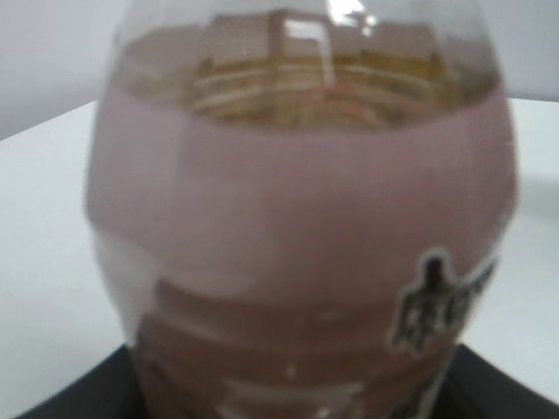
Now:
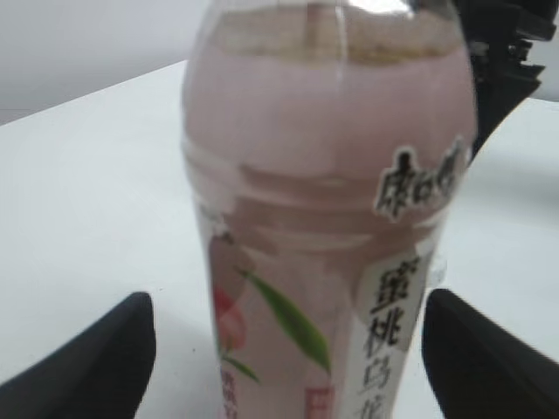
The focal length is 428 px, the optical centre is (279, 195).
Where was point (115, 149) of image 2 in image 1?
[71, 186]
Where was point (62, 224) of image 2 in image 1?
[11, 281]
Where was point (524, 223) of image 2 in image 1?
[519, 227]
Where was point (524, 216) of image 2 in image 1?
[517, 218]
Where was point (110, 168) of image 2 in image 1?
[65, 208]
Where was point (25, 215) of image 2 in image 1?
out of view
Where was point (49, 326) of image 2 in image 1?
out of view
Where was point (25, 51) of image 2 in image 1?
out of view
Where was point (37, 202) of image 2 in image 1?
out of view
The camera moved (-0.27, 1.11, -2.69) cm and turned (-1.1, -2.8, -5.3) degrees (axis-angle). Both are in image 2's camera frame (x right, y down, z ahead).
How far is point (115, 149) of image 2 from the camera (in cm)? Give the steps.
Match in image 1: (71, 186)
Lens distortion: small
With the camera's turn undone = (71, 186) rotated by (1.1, 2.8, 5.3) degrees = (98, 160)
Parallax in x = 98 - 115 = -17 px
Pixels from centre = 98 - 279 = -181 px
Depth = (focal length × move right - pixels from centre × move ahead) / parallax = (428 × (-0.27) - (-181) × (-2.69)) / (-17) = (-115.56 - 486.89) / (-17) = -602.45 / (-17) = 35.4 cm
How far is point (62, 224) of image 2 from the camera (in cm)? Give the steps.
Match in image 1: (11, 281)
Lens distortion: small
With the camera's turn undone = (11, 281) rotated by (1.1, 2.8, 5.3) degrees = (34, 247)
Parallax in x = 34 - 62 = -28 px
Pixels from centre = 34 - 279 = -245 px
Depth = (focal length × move right - pixels from centre × move ahead) / parallax = (428 × (-0.27) - (-245) × (-2.69)) / (-28) = (-115.56 - 659.05) / (-28) = -774.61 / (-28) = 27.7 cm
